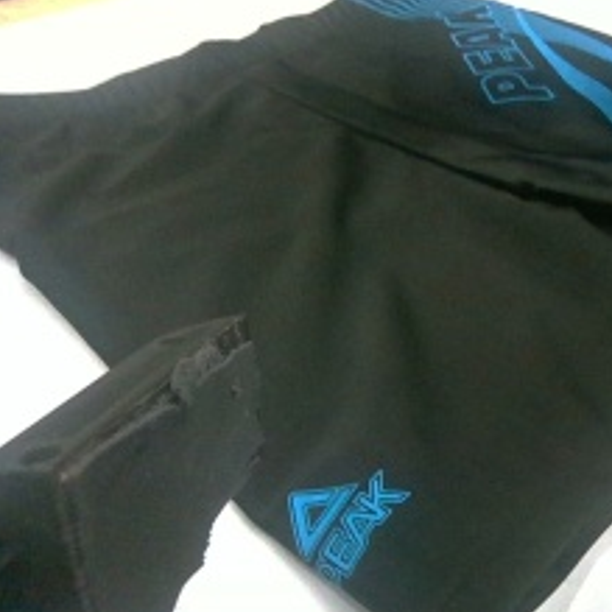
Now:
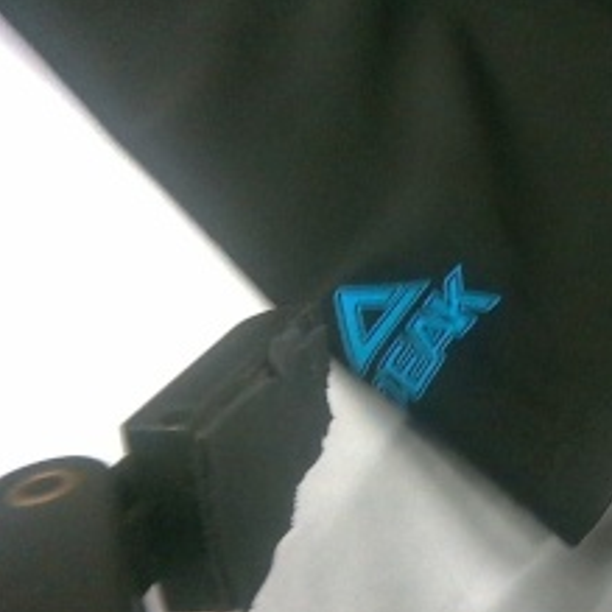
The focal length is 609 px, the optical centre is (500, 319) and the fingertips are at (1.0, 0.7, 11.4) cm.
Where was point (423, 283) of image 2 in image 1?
[354, 485]
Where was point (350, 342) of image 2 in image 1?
[299, 534]
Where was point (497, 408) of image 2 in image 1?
[407, 579]
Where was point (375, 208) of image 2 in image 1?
[321, 427]
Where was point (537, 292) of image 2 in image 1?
[440, 484]
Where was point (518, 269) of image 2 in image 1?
[426, 468]
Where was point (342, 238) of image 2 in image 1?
[296, 453]
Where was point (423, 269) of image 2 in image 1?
[354, 474]
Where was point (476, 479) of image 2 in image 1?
out of view
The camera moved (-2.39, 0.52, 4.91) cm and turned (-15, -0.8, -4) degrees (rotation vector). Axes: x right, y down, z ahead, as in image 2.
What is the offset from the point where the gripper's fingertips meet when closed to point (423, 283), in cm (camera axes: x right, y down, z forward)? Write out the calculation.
In image 1: (354, 485)
Lens distortion: small
Without the rotation = (354, 485) rotated by (15, 0.8, 4) degrees = (362, 312)
Shift in x = 362 - 423 = -61 px
Pixels from centre = 362 - 500 = -138 px
Depth = (focal length * move right - pixels from centre * move ahead) / shift = (609 * (-2.39) - (-138) * 4.91) / (-61) = (-1455.51 - (-677.58)) / (-61) = -777.93 / (-61) = 12.8 cm
Right of the camera = (x - centre x) * depth / focal length = (423 - 500) * 12.8 / 609 = -1.6 cm
Down from the camera = (y - centre y) * depth / focal length = (283 - 319) * 12.8 / 609 = -0.8 cm
From the fingertips = (right, down, depth) - fingertips = (-1.6, -0.8, 12.8) - (1.0, 0.7, 11.4) = (-2.6, -1.5, 1.4) cm
Between the fingers? no
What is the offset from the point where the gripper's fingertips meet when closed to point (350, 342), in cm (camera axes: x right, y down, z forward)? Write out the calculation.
In image 1: (299, 534)
Lens distortion: small, but the shift is too small to rely on once the turn is undone
Depth ≈ 12.2 cm
Right of the camera = (x - centre x) * depth / focal length = (350 - 500) * 12.2 / 609 = -3.0 cm
Down from the camera = (y - centre y) * depth / focal length = (342 - 319) * 12.2 / 609 = 0.5 cm
From the fingertips = (right, down, depth) - fingertips = (-3.0, 0.5, 12.2) - (1.0, 0.7, 11.4) = (-4.0, -0.2, 0.8) cm
Between the fingers? maybe
